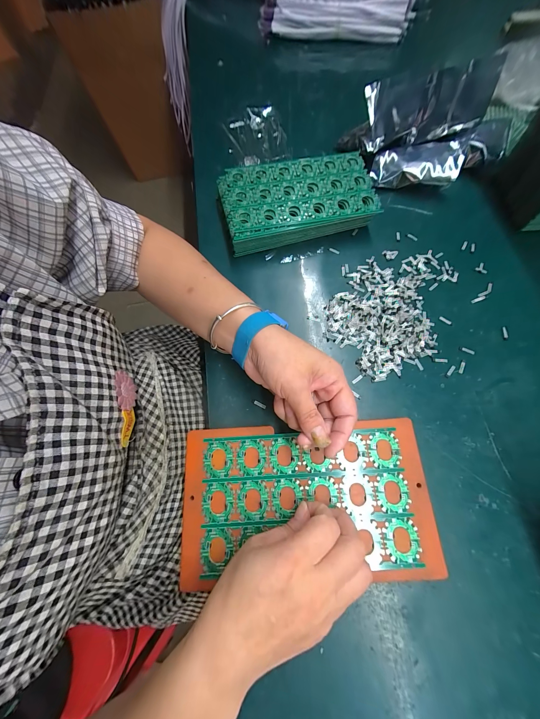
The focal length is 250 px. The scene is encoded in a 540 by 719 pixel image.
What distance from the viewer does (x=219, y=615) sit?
0.551ft

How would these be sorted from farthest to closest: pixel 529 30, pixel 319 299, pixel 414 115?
pixel 529 30
pixel 414 115
pixel 319 299

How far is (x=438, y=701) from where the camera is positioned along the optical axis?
0.200 meters

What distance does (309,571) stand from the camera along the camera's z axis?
17.0 centimetres

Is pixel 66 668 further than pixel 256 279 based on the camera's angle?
Yes

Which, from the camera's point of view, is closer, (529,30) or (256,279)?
(256,279)

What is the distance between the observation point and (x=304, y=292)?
1.081 ft

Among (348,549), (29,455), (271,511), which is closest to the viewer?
(29,455)

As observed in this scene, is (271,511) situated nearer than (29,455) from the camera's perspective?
No

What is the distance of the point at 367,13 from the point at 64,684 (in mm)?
1343

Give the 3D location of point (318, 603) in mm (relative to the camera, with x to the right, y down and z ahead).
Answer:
(33, 168, 169)

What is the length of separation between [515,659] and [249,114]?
2.527ft

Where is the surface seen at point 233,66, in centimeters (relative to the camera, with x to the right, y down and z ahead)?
(-8.5, -68.1, 56.9)

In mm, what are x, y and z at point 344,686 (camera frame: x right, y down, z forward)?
(63, 275, 206)

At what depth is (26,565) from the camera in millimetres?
148

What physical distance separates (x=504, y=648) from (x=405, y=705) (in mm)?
97

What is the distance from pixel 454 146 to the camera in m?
0.354

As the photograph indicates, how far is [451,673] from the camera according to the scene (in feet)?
0.673

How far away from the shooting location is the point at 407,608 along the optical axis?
22.1 cm

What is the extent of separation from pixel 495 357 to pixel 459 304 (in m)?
0.077

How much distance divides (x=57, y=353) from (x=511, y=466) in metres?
0.431

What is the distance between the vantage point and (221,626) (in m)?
0.164

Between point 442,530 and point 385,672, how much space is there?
124 mm
